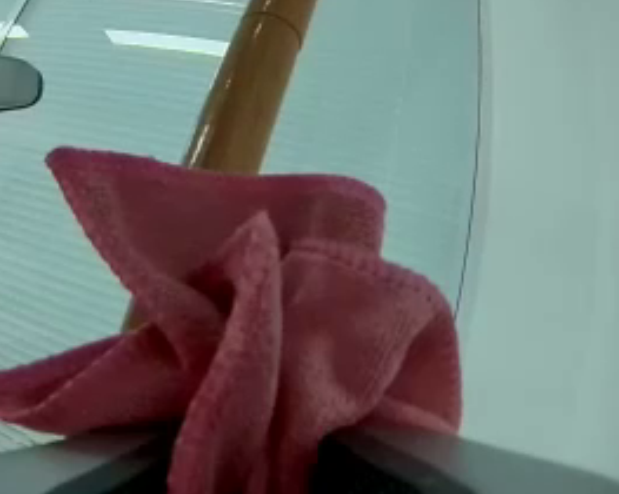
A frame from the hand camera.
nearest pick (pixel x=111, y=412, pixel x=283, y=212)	pixel x=111, y=412
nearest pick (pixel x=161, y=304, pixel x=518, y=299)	pixel x=161, y=304
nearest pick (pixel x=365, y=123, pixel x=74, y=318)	pixel x=74, y=318
